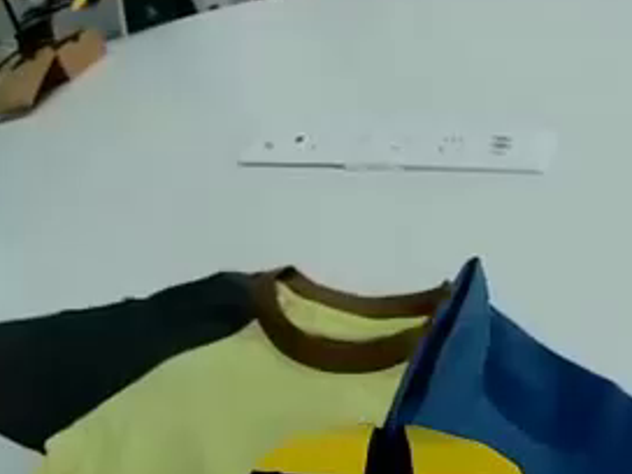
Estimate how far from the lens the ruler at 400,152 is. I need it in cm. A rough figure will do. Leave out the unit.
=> 42
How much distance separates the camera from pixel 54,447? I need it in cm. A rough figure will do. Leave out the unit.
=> 29
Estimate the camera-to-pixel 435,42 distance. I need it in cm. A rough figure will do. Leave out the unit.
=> 57
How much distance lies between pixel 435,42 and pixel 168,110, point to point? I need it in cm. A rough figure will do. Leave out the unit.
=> 39
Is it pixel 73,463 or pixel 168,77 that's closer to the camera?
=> pixel 73,463
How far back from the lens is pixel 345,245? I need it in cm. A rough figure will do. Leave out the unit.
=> 36
